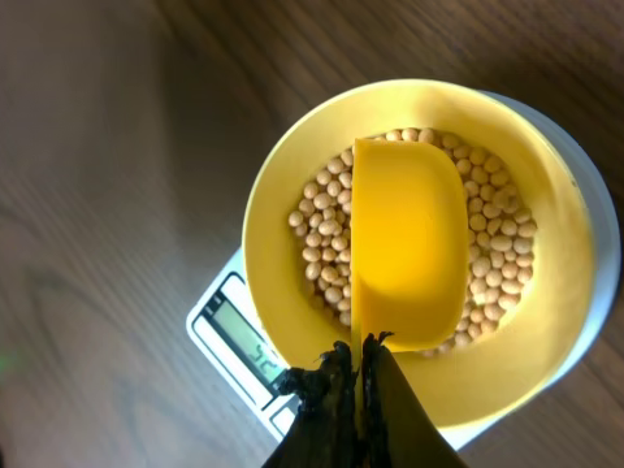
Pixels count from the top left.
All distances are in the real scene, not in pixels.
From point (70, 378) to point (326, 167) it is 285 mm.
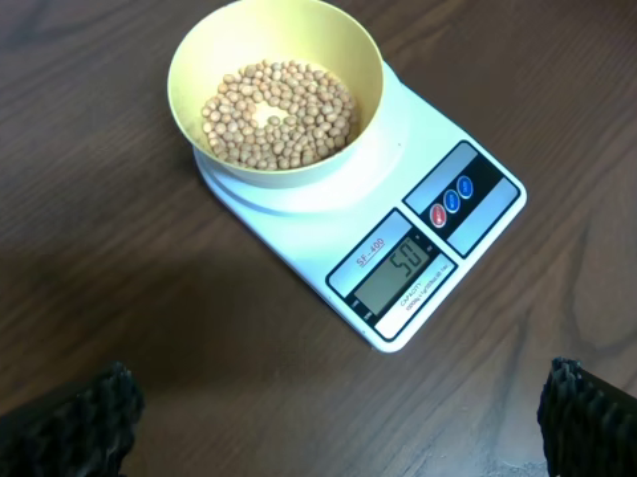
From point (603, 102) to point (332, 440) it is 330 mm.
